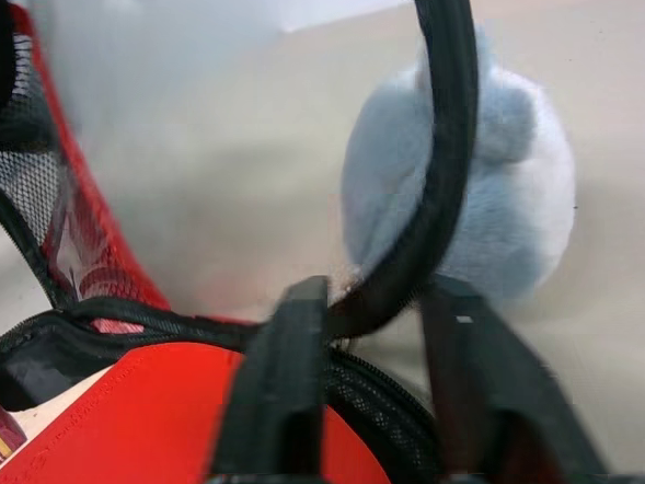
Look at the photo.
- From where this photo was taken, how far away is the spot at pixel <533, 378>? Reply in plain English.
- The spot at pixel <533, 378> lies at roughly 2.7in from the camera.
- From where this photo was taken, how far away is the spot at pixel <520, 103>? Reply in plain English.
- The spot at pixel <520, 103> lies at roughly 4.1in from the camera.
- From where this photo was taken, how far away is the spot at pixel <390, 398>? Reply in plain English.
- The spot at pixel <390, 398> lies at roughly 4.2in from the camera.
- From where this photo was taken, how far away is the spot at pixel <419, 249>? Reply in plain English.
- The spot at pixel <419, 249> lies at roughly 3.6in from the camera.
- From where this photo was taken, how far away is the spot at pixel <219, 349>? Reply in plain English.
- The spot at pixel <219, 349> lies at roughly 5.2in from the camera.
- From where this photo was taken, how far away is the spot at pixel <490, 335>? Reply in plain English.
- The spot at pixel <490, 335> lies at roughly 2.9in from the camera.
